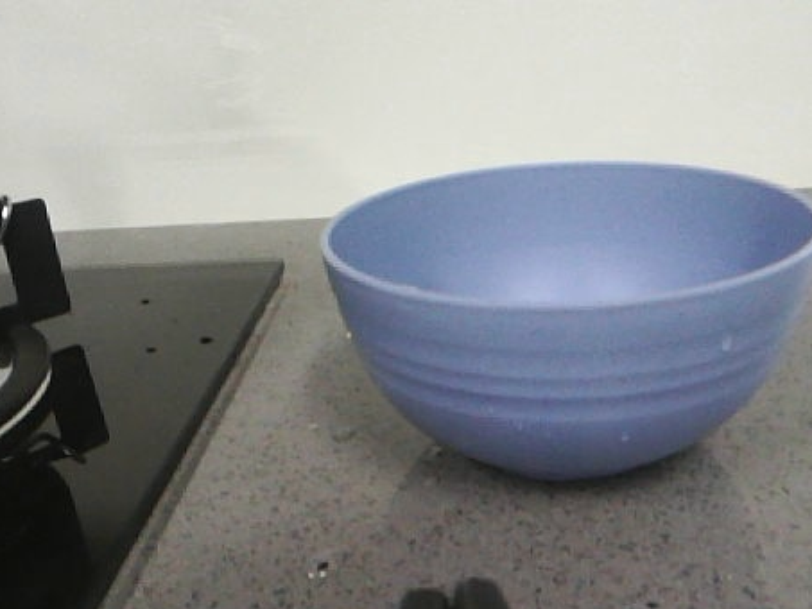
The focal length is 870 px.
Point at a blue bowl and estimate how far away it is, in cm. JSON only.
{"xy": [574, 314], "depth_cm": 20.2}
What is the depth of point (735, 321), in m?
0.213
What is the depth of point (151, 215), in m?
0.576
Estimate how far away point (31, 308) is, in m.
0.374
